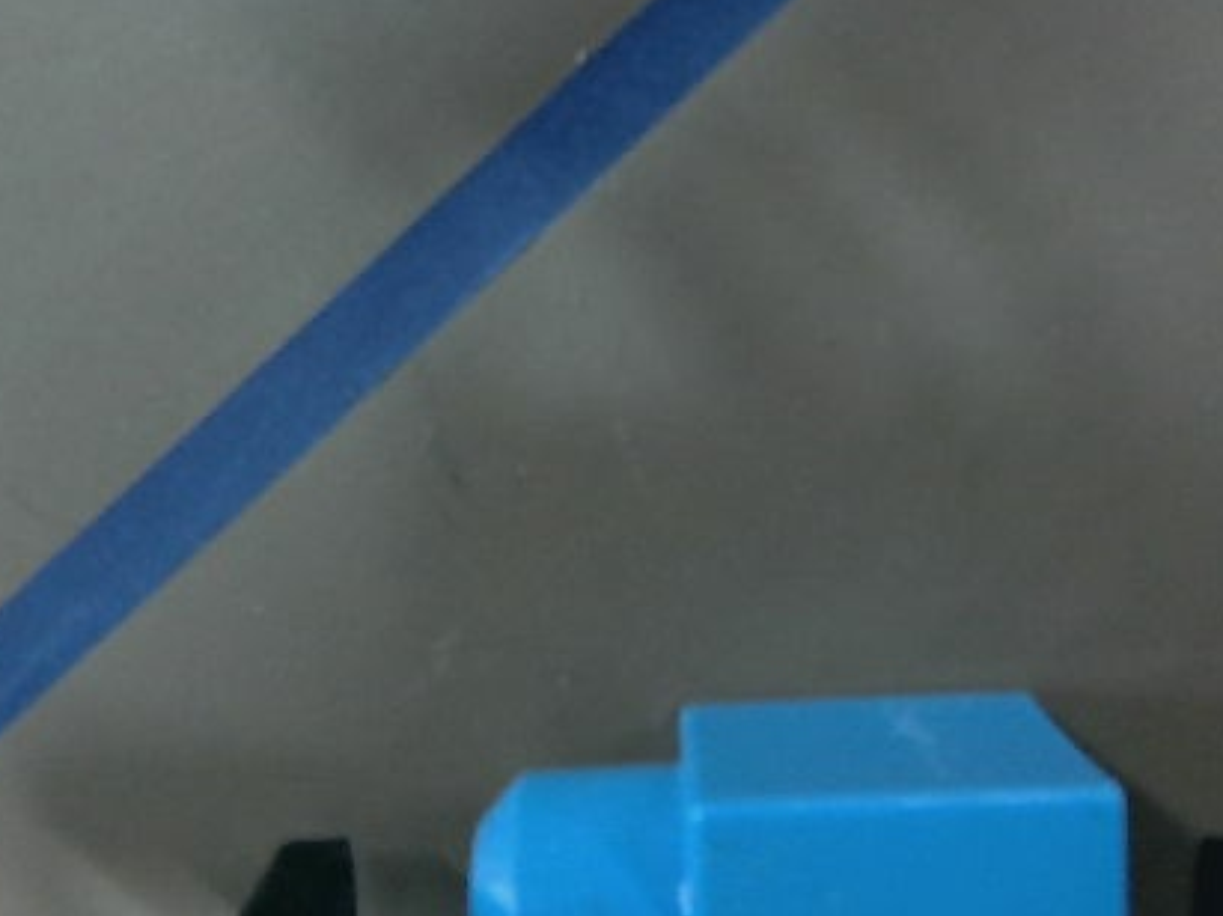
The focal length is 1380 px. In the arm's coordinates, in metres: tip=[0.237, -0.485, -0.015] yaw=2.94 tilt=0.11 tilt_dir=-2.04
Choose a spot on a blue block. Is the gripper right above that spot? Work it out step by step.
Blue block: at (864, 890)
Spot straight below the gripper: (784, 869)
Error right in the image: about 0.003 m
Error up in the image: about 0.014 m
Image right, in the arm's axes = (cos(yaw), sin(yaw)) = (cos(2.94), sin(2.94)) = (-0.980, 0.200)
Image up, in the arm's axes = (-sin(yaw), cos(yaw)) = (-0.200, -0.980)
Move = error right * image right + error up * image up = 0.003 * (-0.980, 0.200) + 0.014 * (-0.200, -0.980) = (-0.006, -0.013) m
Goal = tip + move = (0.237, -0.485) + (-0.006, -0.013) = (0.231, -0.498) m
Length of the move = sqrt((-0.006)^2 + (-0.013)^2) = 0.014 m
Lined up (within 0.02 m)? 0.014 < 0.02, so yes
